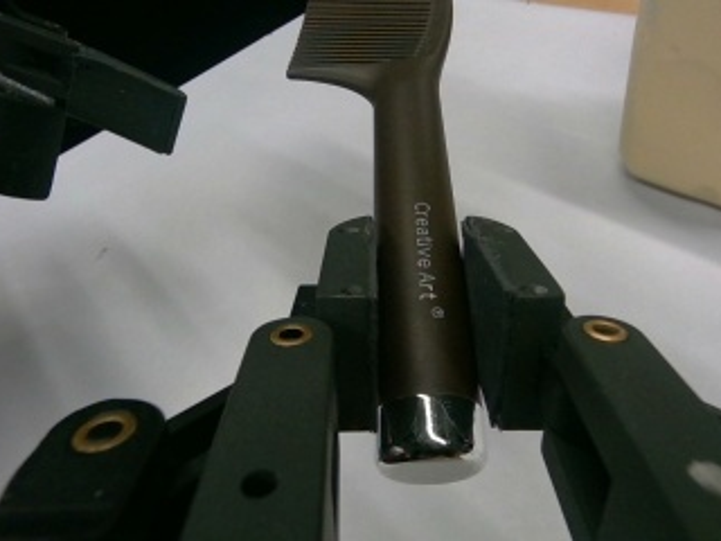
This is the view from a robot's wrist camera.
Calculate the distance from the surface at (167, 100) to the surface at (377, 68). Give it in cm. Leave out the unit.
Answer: 8.5
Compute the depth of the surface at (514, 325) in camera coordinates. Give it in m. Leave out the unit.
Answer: 0.072
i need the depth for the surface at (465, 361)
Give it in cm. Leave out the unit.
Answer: 8.1
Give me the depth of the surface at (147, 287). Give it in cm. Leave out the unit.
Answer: 26.9
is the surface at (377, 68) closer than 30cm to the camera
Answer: Yes
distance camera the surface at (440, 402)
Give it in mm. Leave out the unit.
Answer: 76
